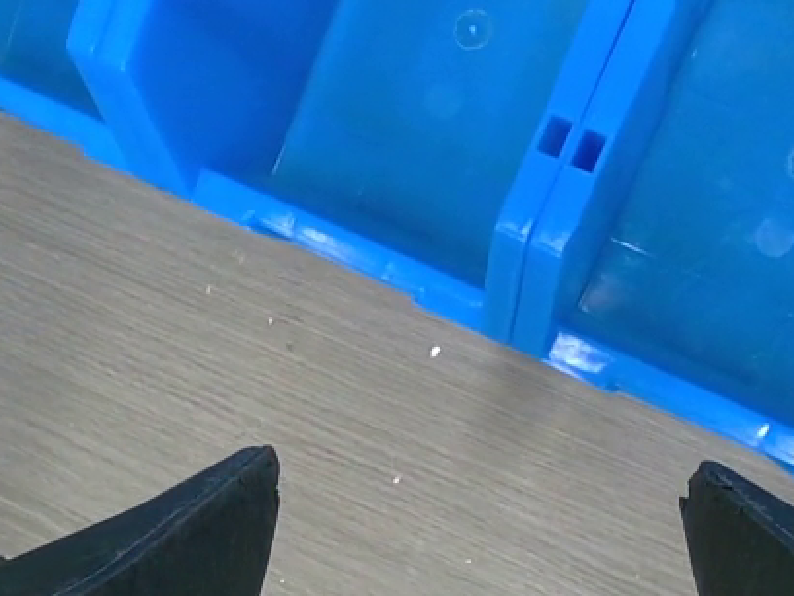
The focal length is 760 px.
Depth-wise, along the approach, the three-compartment blue bin @ <767, 172> lies in front of the fingers by 18 cm.
In the left-right direction, the three-compartment blue bin @ <767, 172> is displaced from the claw by 11 cm to the right.
